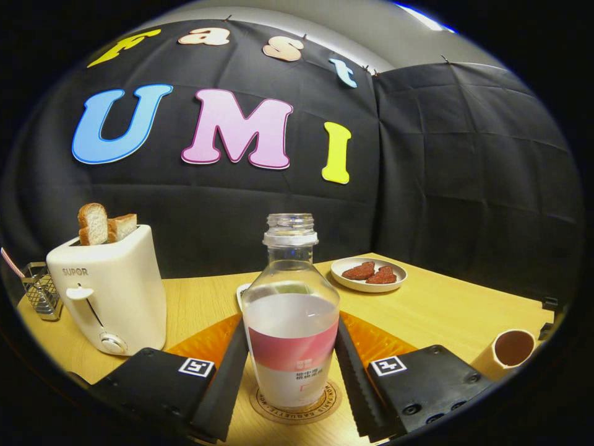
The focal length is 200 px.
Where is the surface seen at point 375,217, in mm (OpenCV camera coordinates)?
(420, -35, 1024)

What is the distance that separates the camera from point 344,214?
84.1 centimetres

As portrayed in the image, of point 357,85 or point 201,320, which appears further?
point 357,85

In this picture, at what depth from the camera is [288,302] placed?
0.325ft

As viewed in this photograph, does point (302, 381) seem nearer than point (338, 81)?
Yes

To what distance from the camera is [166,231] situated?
1.425 ft

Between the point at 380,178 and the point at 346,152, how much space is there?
328mm

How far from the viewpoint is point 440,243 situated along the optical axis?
0.809m

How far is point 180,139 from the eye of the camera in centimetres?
42.3

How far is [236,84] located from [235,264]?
2.160 feet

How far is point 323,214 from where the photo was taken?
29.97 inches

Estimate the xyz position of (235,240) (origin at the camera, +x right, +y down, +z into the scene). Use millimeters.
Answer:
(-174, 54, 553)

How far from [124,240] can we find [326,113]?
0.847m

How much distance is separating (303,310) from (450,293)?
19.93 inches

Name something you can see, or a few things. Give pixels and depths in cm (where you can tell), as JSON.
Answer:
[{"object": "bottle", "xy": [289, 316], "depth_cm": 9.6}, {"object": "coaster", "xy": [296, 414]}]

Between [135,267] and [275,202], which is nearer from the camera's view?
[135,267]

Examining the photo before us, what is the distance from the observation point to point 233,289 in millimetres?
390

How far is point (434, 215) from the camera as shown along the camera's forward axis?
83.7cm
